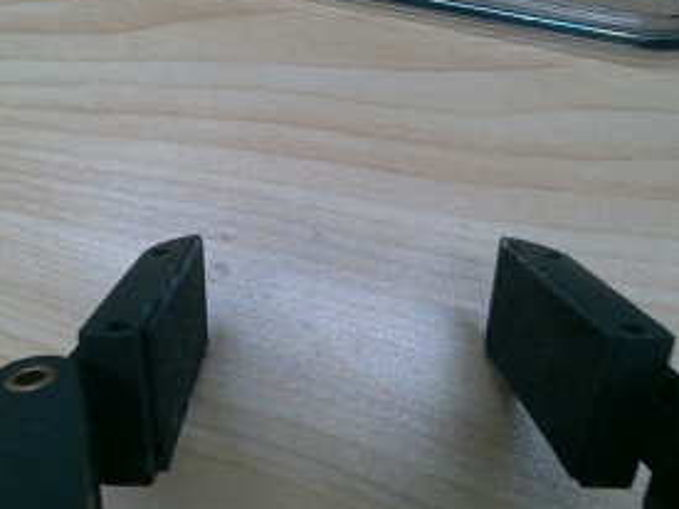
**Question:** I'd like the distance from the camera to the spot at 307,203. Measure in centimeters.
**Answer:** Somewhere near 12.2 cm.

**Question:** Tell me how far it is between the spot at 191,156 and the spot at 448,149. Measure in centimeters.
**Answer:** My estimate is 6.2 cm.

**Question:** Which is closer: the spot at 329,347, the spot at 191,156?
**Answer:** Closer: the spot at 329,347

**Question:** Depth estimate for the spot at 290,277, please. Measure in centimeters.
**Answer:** 11.2 cm from the camera.

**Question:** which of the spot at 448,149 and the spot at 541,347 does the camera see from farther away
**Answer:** That's the spot at 448,149.

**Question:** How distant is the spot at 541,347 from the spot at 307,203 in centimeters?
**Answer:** Somewhere around 6.2 cm.

